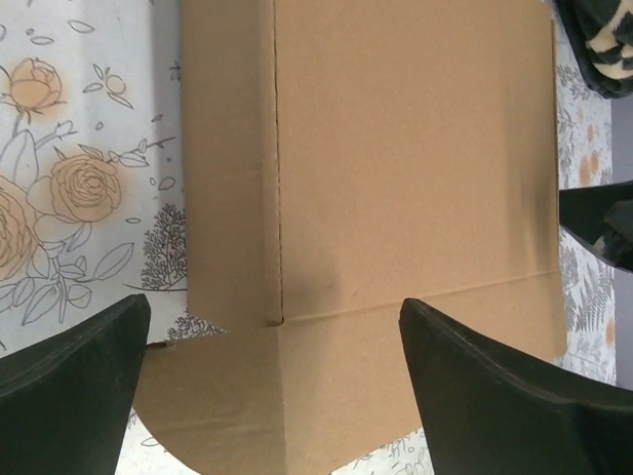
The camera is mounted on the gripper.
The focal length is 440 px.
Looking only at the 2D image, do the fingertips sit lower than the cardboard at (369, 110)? yes
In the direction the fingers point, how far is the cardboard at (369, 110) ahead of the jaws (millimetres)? 79 millimeters
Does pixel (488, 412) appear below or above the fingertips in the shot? below
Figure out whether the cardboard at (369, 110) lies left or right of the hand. right
